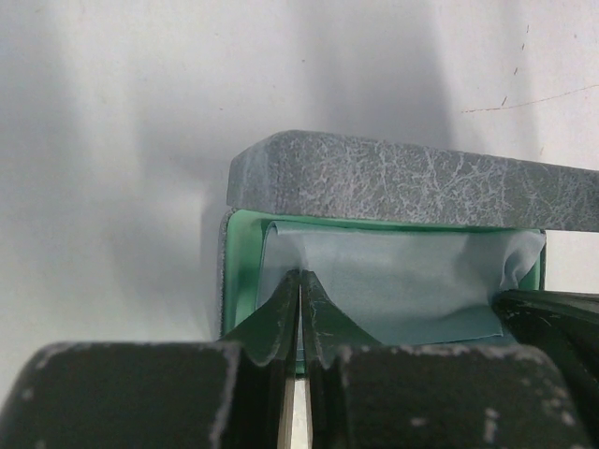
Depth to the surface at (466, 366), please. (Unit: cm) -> around 3.4 centimeters
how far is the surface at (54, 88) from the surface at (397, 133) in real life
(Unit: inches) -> around 5.5 inches
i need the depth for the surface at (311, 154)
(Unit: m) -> around 0.069 meters
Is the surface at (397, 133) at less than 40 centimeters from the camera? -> yes
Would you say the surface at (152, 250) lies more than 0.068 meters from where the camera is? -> yes
